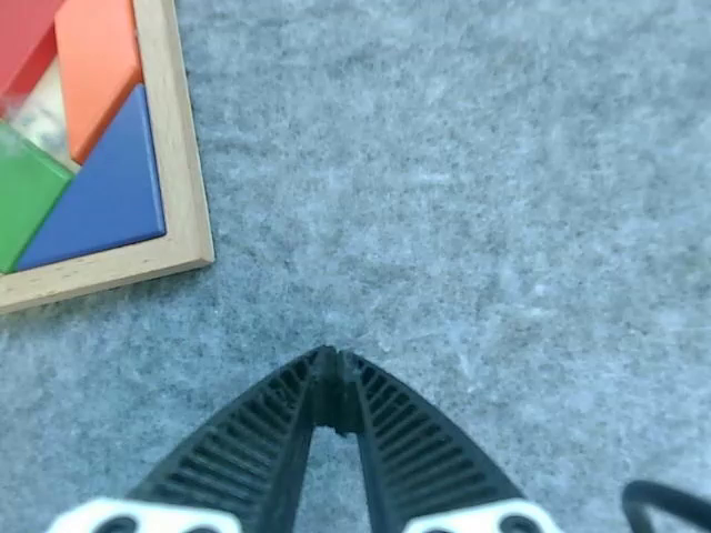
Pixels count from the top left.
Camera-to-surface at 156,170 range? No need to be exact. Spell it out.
Fifteen centimetres
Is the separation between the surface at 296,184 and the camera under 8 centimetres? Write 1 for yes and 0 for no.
0
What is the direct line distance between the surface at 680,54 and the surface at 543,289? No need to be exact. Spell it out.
Seven centimetres
